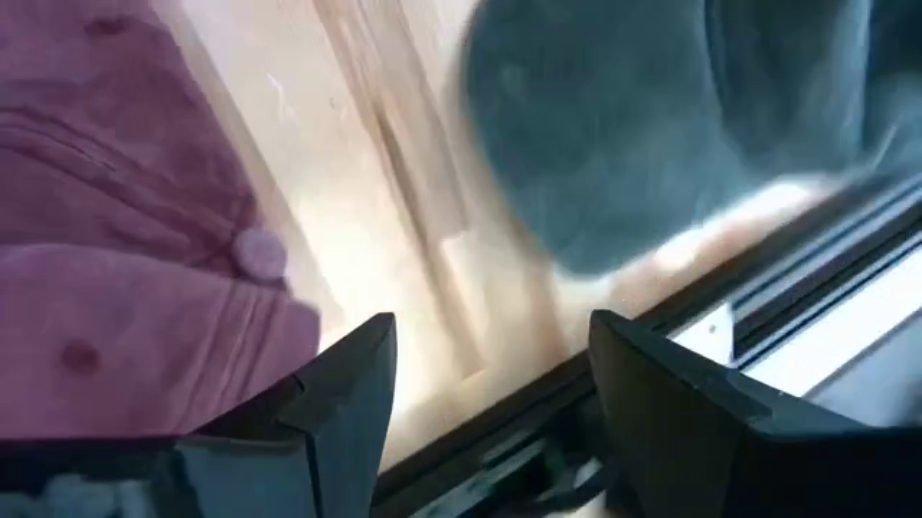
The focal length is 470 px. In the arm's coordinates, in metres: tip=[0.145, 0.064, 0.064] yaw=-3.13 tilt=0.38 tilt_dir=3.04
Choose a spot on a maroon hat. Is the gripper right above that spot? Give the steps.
Maroon hat: at (154, 325)
Spot straight below the gripper: (409, 228)
Gap right in the picture: about -0.084 m
Gap up in the picture: about -0.012 m
Picture right, in the arm's axes = (cos(yaw), sin(yaw)) = (cos(-3.13), sin(-3.13)) = (-1.000, -0.012)
Picture up, in the arm's axes = (-sin(yaw), cos(yaw)) = (0.012, -1.000)
Move = gap right * picture right + gap up * picture up = -0.084 * (-1.000, -0.012) + (-0.012) * (0.012, -1.000) = (0.084, 0.013) m
Goal = tip + move = (0.145, 0.064) + (0.084, 0.013) = (0.229, 0.077) m
Distance to move = sqrt(0.084^2 + 0.013^2) = 0.085 m
Lined up (within 0.02 m)? 0.085 >= 0.02, so no
